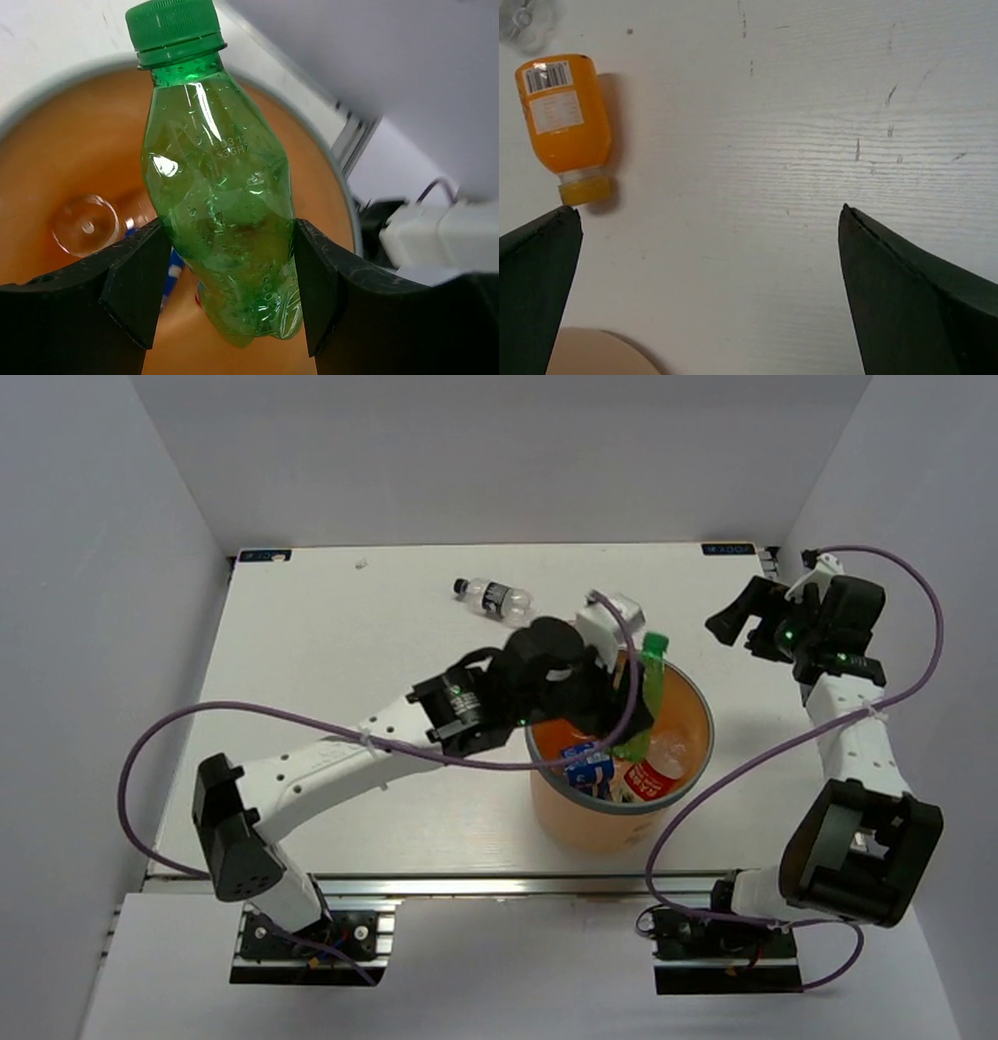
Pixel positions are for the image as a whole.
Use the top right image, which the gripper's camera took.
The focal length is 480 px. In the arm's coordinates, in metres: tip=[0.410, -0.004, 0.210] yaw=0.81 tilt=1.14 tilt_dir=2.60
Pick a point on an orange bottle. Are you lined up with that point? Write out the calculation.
Orange bottle: pixel (565, 126)
Going straight down, the gripper lands at: (843, 242)
Error right in the picture ≈ -0.200 m
Error up in the picture ≈ 0.088 m
Picture right, in the arm's axes = (cos(yaw), sin(yaw)) = (cos(0.81), sin(0.81)) = (0.689, 0.724)
Picture up, in the arm's axes = (-sin(yaw), cos(yaw)) = (-0.724, 0.689)
Move = error right × picture right + error up × picture up = -0.200 × (0.689, 0.724) + 0.088 × (-0.724, 0.689) = (-0.202, -0.084) m
Goal = tip + move = (0.410, -0.004) + (-0.202, -0.084) = (0.208, -0.088) m
Distance to move = √((-0.202)² + (-0.084)²) = 0.219 m
Lined up (within 0.02 m)? 0.219 ≥ 0.02, so no
